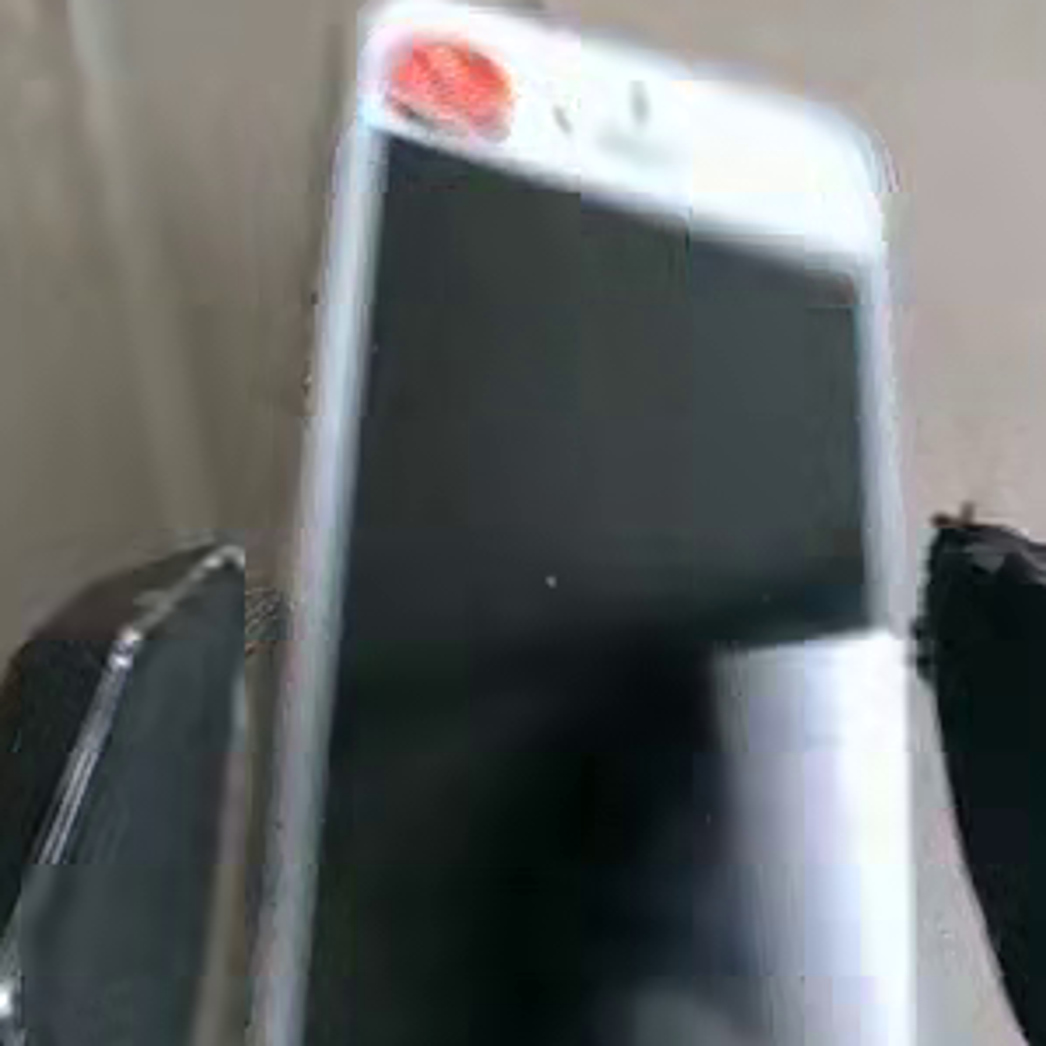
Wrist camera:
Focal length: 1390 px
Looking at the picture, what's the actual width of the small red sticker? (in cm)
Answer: 1 cm
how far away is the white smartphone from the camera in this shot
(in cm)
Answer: 10 cm
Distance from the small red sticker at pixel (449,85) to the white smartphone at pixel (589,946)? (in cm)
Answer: 7 cm
